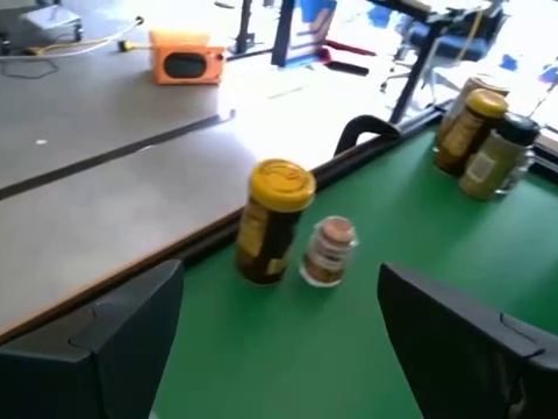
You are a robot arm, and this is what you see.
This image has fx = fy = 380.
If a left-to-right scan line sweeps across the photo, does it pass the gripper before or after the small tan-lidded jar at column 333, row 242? before
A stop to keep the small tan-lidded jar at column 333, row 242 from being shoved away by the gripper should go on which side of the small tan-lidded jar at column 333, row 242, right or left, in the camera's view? right
